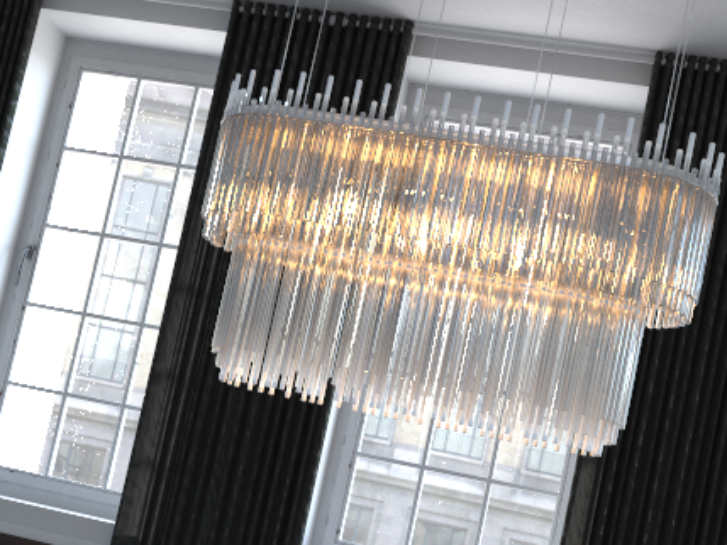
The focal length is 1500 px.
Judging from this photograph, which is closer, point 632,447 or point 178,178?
point 632,447

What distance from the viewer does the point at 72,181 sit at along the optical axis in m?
6.41

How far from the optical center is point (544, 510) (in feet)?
18.8

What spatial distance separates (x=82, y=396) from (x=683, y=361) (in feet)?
8.05

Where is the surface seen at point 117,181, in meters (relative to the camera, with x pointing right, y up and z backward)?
(-1.04, 0.38, -6.34)

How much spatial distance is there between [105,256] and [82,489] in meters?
0.99

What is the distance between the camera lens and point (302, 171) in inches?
144

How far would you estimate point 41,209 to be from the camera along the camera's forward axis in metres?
6.38

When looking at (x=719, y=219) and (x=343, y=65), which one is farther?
(x=343, y=65)

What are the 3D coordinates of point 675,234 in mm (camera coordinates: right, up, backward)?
(719, 86, -3512)

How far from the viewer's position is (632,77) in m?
5.63

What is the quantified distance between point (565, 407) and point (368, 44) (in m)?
2.60

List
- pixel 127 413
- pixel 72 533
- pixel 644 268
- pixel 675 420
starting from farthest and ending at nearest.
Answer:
pixel 127 413 > pixel 72 533 > pixel 675 420 > pixel 644 268

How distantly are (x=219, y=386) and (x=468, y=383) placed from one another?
223 centimetres

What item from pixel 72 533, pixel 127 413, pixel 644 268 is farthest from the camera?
pixel 127 413

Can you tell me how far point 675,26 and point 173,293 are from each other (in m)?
2.08

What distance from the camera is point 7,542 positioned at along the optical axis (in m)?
5.74

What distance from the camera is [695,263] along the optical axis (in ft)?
11.7

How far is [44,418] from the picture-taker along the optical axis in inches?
244

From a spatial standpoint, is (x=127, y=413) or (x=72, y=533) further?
(x=127, y=413)

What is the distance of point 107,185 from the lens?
637 cm

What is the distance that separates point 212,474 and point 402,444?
31.2 inches

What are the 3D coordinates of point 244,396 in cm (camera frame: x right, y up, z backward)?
(-45, -47, -560)
